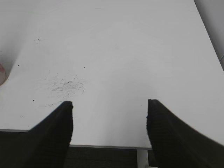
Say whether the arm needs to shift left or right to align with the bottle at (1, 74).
left
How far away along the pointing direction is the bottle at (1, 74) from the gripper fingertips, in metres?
0.274
